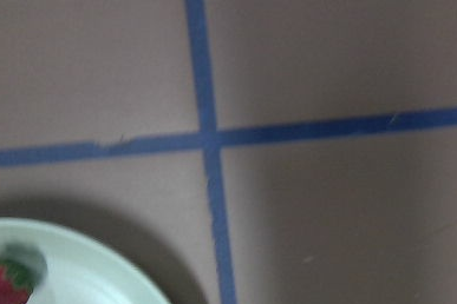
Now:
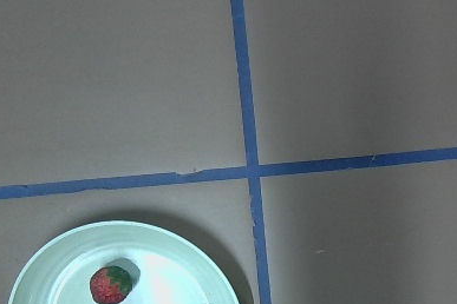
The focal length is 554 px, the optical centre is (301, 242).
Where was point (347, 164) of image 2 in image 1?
[352, 130]
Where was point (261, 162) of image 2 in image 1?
[221, 124]
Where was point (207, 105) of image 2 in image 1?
[134, 38]
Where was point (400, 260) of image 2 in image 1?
[428, 272]
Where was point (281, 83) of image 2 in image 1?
[248, 1]
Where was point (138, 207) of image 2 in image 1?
[43, 194]
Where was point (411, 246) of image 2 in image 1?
[445, 253]
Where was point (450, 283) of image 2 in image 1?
out of view
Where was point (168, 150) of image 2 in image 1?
[79, 108]
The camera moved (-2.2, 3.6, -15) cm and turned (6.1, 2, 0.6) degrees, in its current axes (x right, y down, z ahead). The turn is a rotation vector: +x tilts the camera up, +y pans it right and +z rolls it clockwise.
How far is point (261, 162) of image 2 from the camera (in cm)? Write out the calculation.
In image 1: (221, 124)
Lens distortion: small
Without the rotation = (221, 124) rotated by (-6.1, -2, -0.6) degrees = (202, 185)
Disparity in x = 202 - 261 = -59 px
Pixels from centre = 202 - 301 = -99 px
Depth = (focal length * move right - pixels from centre * move ahead) / disparity = (554 * (-2.2) - (-99) * (-15)) / (-59) = (-1218.8 - 1485) / (-59) = -2703.8 / (-59) = 45.8 cm
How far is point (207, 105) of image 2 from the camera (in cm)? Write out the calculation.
In image 1: (134, 38)
Lens distortion: small
Without the rotation = (134, 38) rotated by (-6.1, -2, -0.6) degrees = (117, 103)
Disparity in x = 117 - 207 = -90 px
Pixels from centre = 117 - 301 = -184 px
Depth = (focal length * move right - pixels from centre * move ahead) / disparity = (554 * (-2.2) - (-184) * (-15)) / (-90) = (-1218.8 - 2760) / (-90) = -3978.8 / (-90) = 44.2 cm
